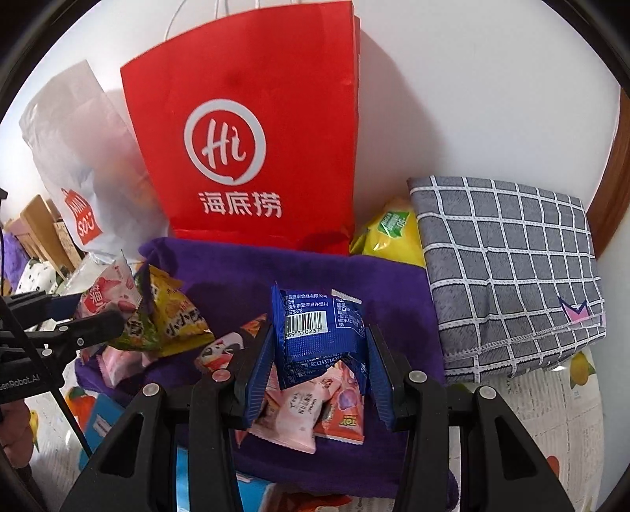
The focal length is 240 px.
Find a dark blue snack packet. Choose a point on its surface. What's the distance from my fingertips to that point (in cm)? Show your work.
Where the fingertips would meet: at (322, 335), depth ≈ 12.9 cm
Dark blue snack packet: at (320, 329), depth ≈ 10.7 cm
Forward = object depth − fingertip depth = 10.7 − 12.9 = -2.2 cm
Right of the fingertips ≈ -0.1 cm
Down from the fingertips ≈ -0.9 cm
Total distance = √(forward² + right² + down²) = √((-2.2)² + (-0.1)² + (-0.9)²) = 2.4 cm
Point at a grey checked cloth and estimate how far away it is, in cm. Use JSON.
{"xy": [510, 256], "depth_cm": 21.6}
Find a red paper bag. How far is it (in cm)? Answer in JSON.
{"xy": [243, 107], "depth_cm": 15.2}
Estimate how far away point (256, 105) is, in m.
0.15
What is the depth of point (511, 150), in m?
0.22
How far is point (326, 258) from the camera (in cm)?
24.5
